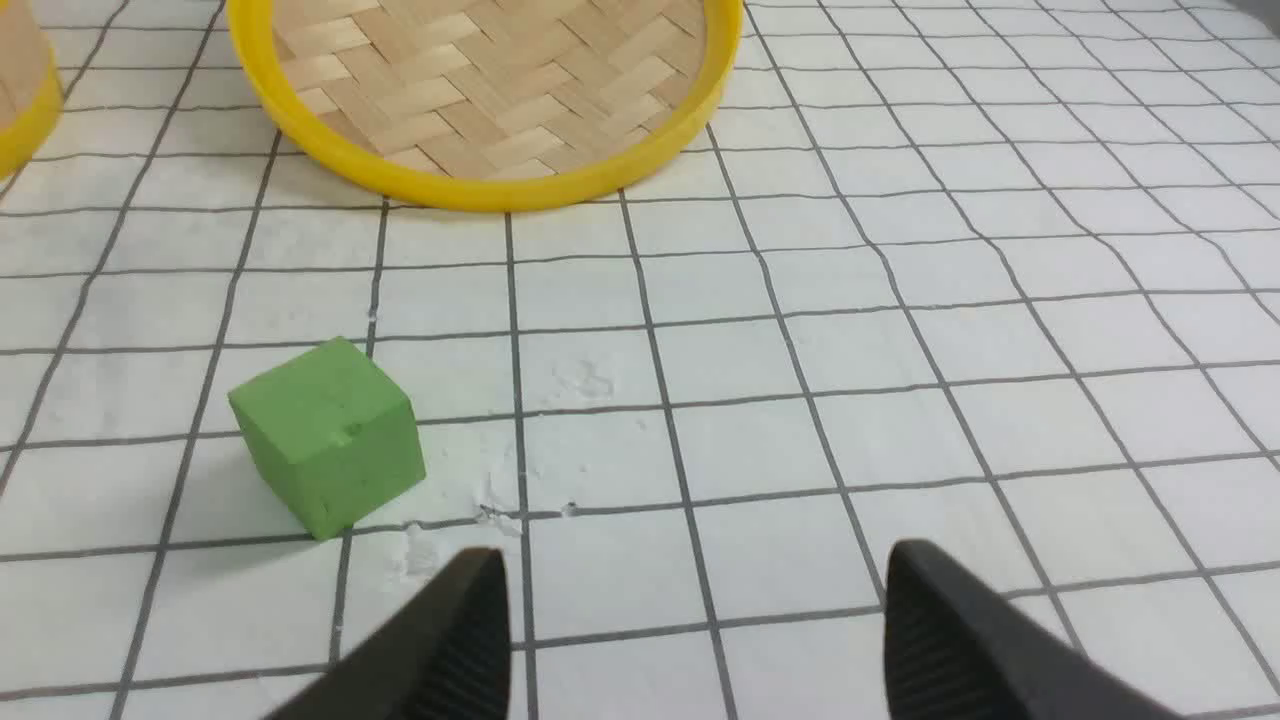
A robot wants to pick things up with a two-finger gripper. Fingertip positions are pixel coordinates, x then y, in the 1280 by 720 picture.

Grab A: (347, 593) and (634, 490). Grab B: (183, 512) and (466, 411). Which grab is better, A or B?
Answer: B

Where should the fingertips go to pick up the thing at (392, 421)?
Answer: [[244, 529], [417, 403]]

